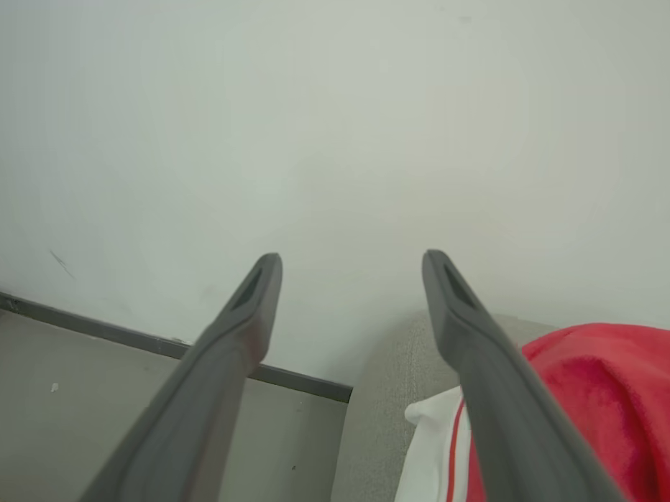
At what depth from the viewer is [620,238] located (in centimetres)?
36.5

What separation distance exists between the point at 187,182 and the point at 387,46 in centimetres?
27.6

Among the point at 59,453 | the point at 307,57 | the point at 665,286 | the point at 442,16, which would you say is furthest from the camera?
the point at 59,453

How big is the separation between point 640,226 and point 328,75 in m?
0.346

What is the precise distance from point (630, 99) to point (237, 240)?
437 millimetres

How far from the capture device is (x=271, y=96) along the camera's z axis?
35.7cm

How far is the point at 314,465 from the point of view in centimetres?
54.5

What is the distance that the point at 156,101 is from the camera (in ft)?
1.259

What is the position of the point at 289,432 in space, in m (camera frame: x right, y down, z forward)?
(-0.074, 0.295, 0.578)

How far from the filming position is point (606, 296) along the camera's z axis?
0.406m

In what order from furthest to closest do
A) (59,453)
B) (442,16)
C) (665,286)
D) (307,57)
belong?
(59,453)
(665,286)
(307,57)
(442,16)

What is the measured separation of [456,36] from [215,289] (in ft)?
1.442

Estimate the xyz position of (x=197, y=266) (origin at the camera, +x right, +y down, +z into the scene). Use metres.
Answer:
(-0.199, 0.021, 0.513)

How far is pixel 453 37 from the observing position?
298 mm

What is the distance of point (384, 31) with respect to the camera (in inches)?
12.05

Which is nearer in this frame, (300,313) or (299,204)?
(299,204)

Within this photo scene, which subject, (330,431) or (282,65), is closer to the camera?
(282,65)

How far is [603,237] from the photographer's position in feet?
1.207

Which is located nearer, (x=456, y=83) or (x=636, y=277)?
(x=456, y=83)

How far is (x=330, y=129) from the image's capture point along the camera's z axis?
36.4 cm

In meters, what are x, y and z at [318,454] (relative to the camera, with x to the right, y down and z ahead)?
(-0.026, 0.320, 0.557)

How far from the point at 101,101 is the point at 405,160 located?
34.7 centimetres

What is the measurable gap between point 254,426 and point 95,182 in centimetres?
43.5
